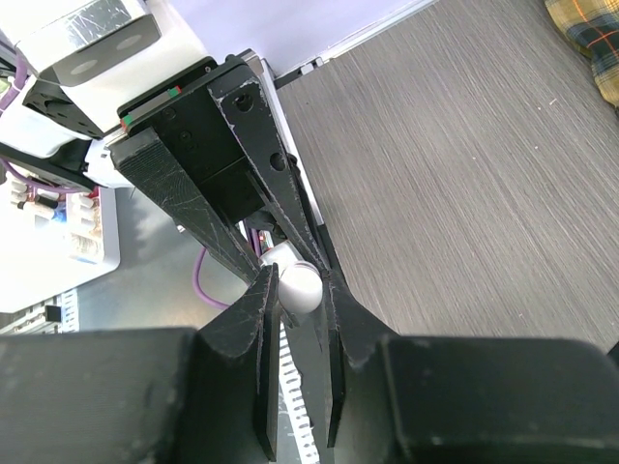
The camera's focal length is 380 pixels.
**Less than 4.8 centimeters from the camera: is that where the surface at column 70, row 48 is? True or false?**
false

